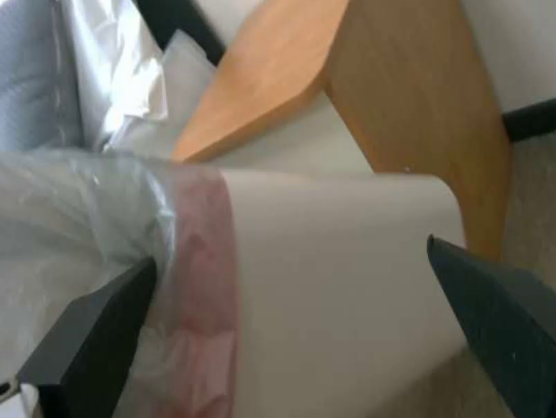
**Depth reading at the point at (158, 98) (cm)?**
68.3 cm

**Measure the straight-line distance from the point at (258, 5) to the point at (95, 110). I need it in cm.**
39.2 cm

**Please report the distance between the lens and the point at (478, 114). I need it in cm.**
58.0 cm

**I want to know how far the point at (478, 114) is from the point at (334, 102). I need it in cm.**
37.0 cm

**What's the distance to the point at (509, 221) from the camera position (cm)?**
60.2 cm

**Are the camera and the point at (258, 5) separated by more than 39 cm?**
Yes

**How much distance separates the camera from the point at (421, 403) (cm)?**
55.2 cm

